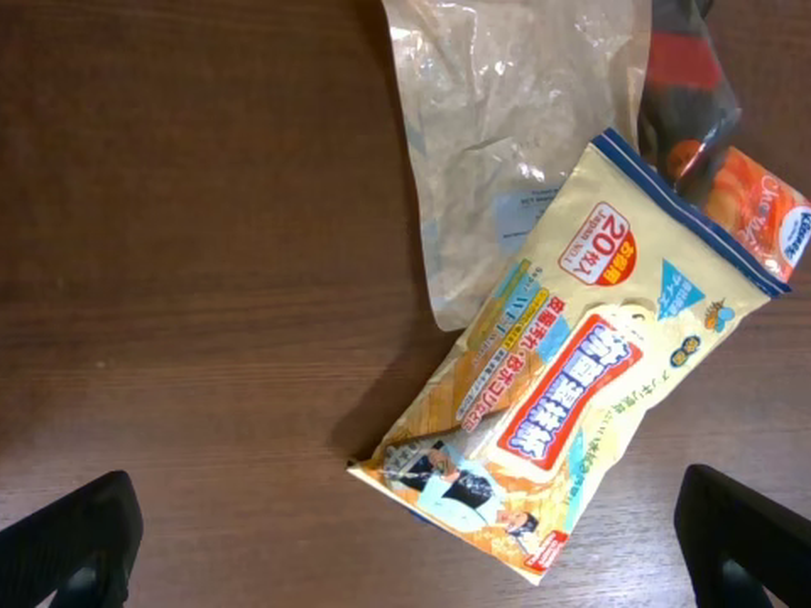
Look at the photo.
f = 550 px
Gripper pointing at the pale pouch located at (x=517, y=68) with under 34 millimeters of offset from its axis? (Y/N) N
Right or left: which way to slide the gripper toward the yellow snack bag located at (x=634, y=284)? Right
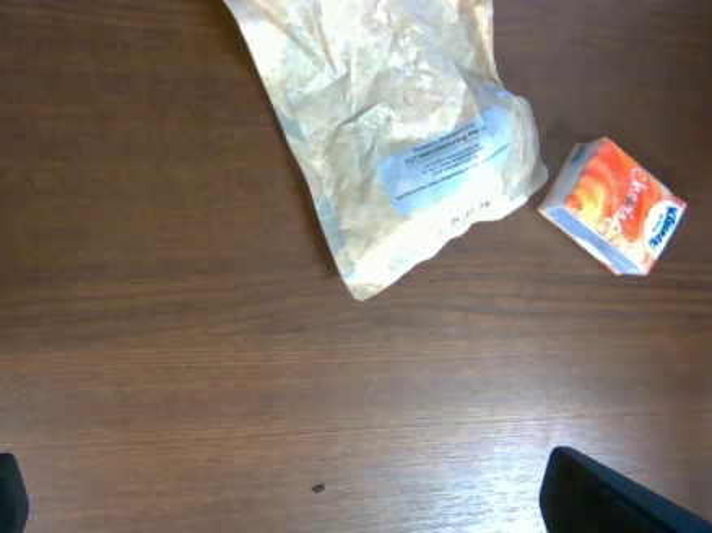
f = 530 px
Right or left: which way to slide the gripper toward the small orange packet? Right
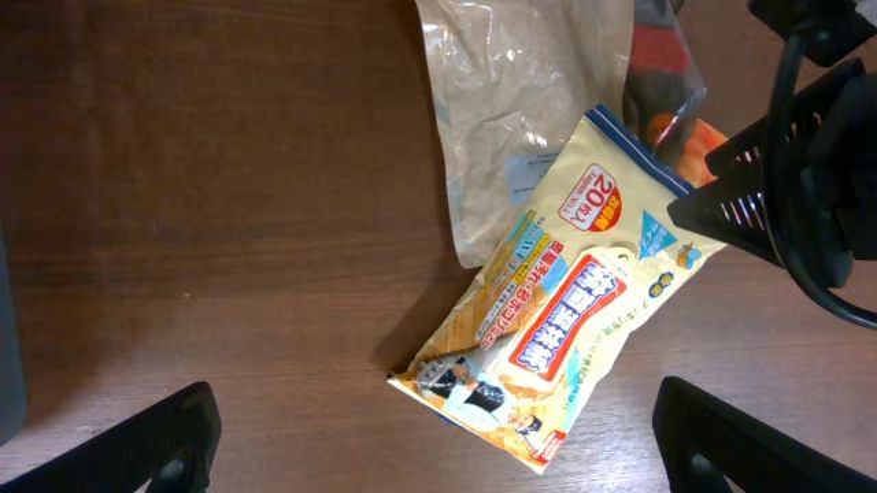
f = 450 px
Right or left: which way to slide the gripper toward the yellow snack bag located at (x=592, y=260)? Right
